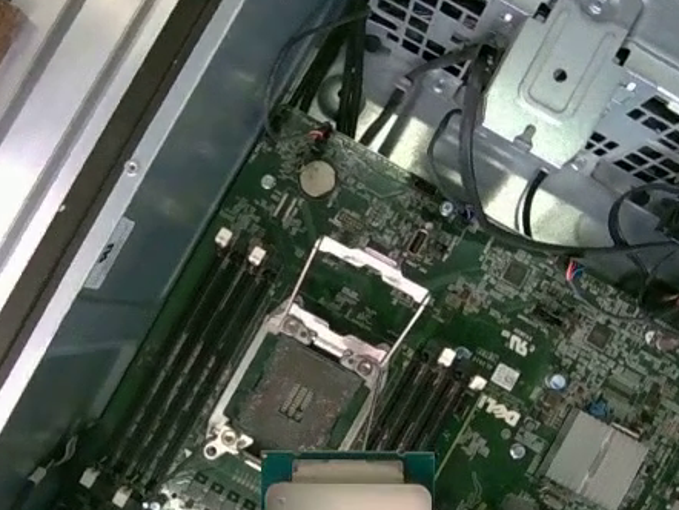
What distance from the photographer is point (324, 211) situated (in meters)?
0.346

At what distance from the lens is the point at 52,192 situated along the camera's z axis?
0.361 metres

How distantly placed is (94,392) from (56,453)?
0.036m

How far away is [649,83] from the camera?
278mm

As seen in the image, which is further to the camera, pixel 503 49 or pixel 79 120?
pixel 79 120

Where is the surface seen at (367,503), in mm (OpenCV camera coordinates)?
(7, 62, 149)

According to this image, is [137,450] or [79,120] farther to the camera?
[79,120]

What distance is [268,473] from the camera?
5.99 inches

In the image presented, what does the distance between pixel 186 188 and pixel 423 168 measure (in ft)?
0.488

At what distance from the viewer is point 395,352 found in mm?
339

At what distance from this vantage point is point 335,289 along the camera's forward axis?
341 mm

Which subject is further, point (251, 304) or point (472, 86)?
point (251, 304)

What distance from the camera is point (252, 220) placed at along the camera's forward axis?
0.344 meters

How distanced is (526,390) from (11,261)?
0.309 m

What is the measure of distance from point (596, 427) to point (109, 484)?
0.870 ft

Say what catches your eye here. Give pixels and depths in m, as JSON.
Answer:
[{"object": "open motherboard socket", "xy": [308, 389], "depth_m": 0.332}]

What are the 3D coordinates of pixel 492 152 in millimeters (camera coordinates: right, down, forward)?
(90, -59, 368)

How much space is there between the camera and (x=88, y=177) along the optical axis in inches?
7.53
